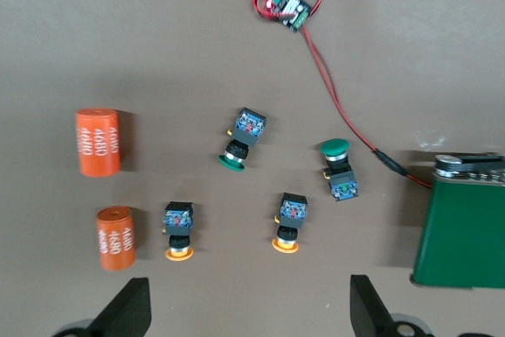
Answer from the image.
The side offset from the fingertips to the orange cylinder at (97,122) works out to 8.0in to the left.
In the wrist view, the vertical jog that puts the tool tip in line with the orange cylinder at (97,122) is 3.1in up.
Along where the gripper points, the separation between its tips and the orange cylinder at (97,122) is 9.9in.
